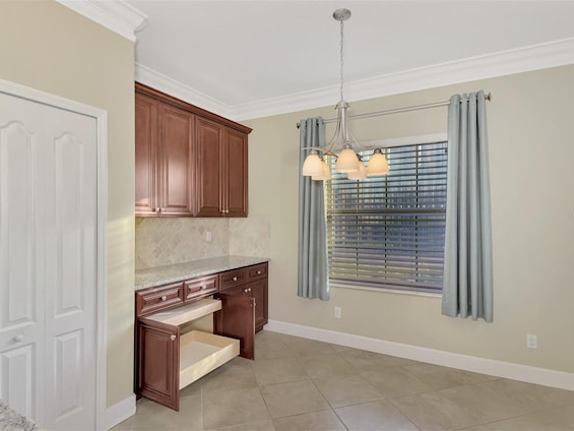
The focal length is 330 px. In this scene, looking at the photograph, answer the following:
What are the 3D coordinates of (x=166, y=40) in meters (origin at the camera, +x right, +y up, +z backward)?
(-0.98, 1.42, -2.64)

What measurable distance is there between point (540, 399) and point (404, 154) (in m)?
2.35

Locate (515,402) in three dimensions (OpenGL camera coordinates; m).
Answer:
(1.76, -1.44, -2.58)

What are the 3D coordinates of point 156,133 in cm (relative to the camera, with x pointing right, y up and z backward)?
(-115, 72, -289)

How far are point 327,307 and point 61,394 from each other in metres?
2.58

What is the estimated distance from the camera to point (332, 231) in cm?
381

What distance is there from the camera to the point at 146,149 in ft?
9.17

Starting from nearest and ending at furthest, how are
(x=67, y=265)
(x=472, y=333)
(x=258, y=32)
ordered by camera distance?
1. (x=67, y=265)
2. (x=258, y=32)
3. (x=472, y=333)

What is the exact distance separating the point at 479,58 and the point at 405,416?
3040 millimetres

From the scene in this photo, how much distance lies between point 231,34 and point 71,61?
3.81 ft

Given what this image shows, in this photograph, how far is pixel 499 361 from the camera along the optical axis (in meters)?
3.01

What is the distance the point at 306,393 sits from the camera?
2.67 meters

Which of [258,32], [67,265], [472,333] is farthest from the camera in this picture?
[472,333]

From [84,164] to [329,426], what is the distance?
7.82ft

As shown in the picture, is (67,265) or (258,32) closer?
(67,265)

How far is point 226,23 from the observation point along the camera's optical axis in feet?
8.01

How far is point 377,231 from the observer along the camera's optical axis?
3.55 m

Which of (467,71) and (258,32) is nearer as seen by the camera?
(258,32)

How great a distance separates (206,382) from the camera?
9.21 ft

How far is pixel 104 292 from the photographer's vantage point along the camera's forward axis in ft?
7.13

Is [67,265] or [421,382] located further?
[421,382]

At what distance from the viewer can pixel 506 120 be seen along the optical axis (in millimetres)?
2995

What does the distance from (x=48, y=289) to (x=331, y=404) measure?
2.11 meters
